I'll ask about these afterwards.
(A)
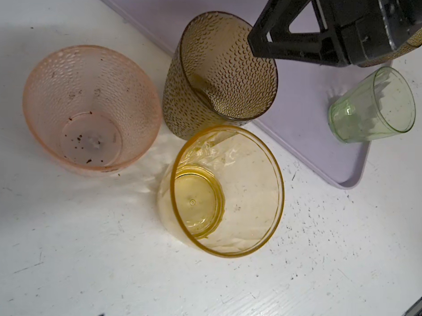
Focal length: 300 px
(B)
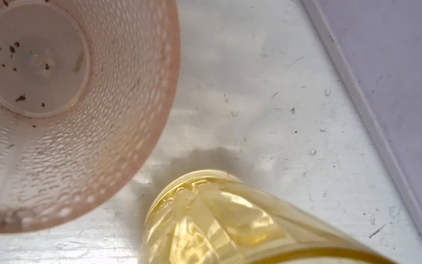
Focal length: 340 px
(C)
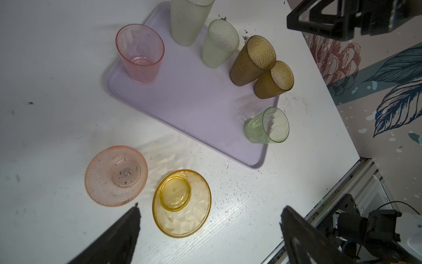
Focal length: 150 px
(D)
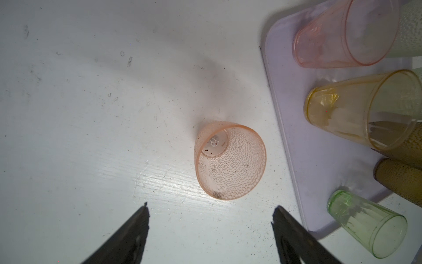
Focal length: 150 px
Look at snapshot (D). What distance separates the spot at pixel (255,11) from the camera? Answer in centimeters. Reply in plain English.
Around 19.7 cm.
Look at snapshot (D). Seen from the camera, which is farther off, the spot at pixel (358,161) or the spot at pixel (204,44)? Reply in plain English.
The spot at pixel (358,161) is more distant.
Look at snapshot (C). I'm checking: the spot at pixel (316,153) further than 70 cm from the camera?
nope
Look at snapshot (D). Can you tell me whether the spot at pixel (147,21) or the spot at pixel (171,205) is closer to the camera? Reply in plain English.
Looks like the spot at pixel (147,21).
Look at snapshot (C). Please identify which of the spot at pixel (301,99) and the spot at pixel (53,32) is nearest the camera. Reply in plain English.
It's the spot at pixel (53,32).
